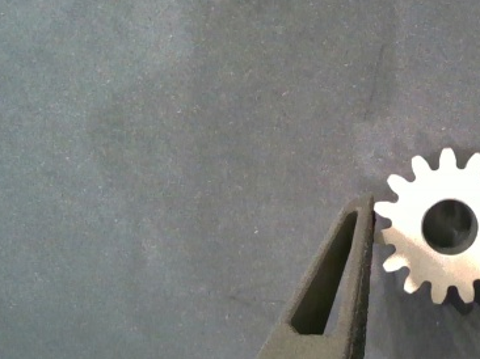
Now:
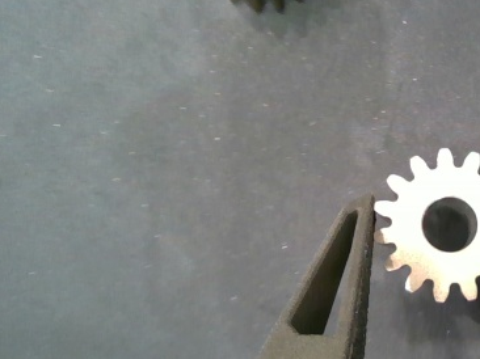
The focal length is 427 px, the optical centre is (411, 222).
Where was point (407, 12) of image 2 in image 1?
out of view
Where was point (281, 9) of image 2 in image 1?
out of view
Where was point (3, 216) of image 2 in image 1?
out of view
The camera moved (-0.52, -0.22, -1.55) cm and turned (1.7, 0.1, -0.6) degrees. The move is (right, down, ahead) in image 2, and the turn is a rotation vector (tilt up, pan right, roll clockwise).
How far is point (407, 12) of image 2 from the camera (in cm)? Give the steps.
Same point in image 1: out of view, so can't triangulate
Depth ≈ 15.3 cm
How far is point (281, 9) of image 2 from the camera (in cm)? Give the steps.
Same point in image 1: out of view, so can't triangulate
Depth ≈ 15.4 cm
